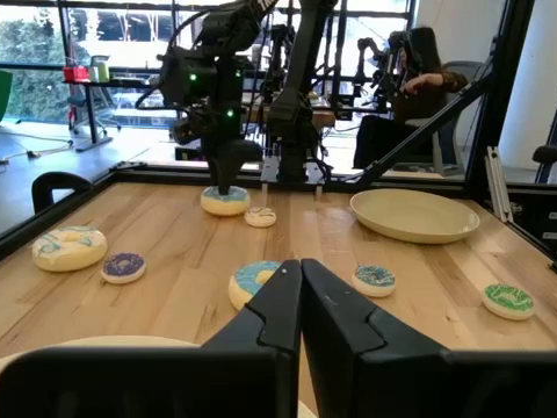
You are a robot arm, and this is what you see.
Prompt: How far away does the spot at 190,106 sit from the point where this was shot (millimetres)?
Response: 551

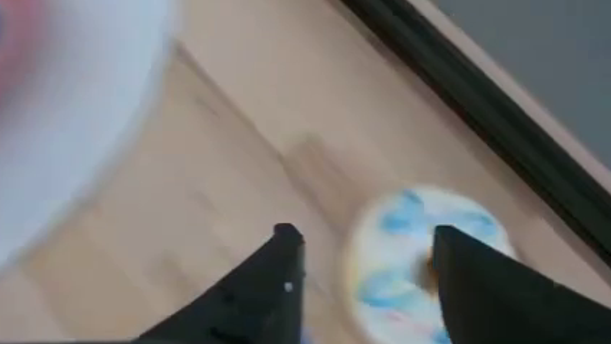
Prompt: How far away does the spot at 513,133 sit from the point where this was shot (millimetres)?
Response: 245

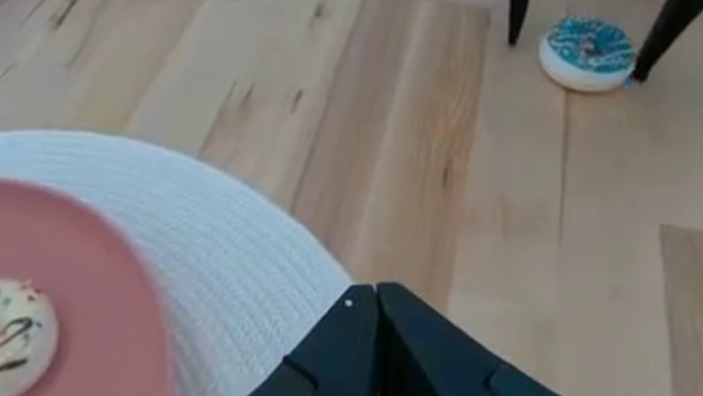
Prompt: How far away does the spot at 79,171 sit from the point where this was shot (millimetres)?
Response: 297

